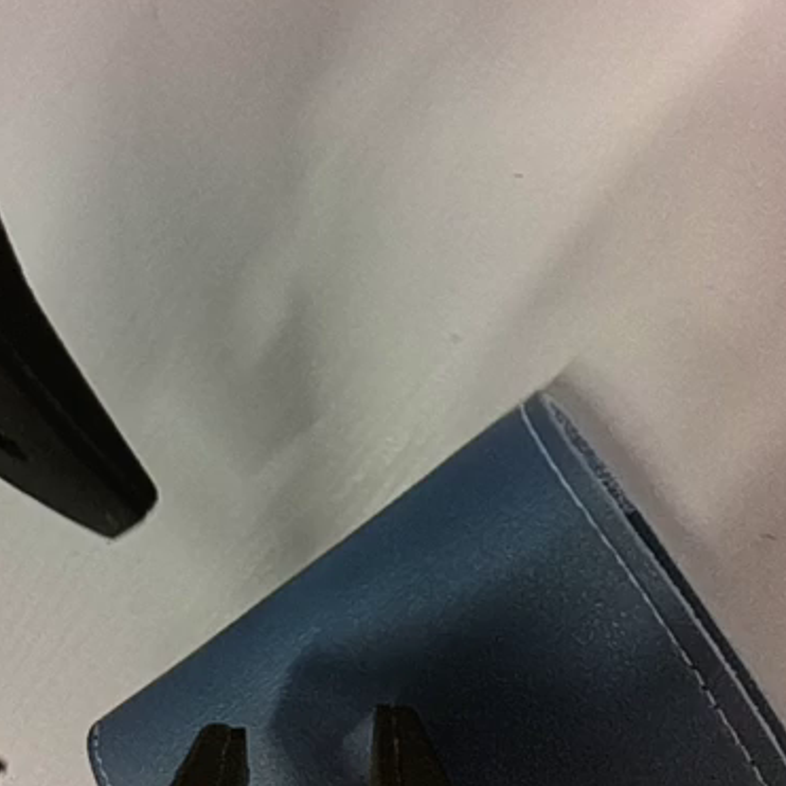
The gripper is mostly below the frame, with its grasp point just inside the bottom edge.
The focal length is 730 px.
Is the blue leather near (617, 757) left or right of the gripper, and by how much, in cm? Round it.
Around 4 cm to the right.
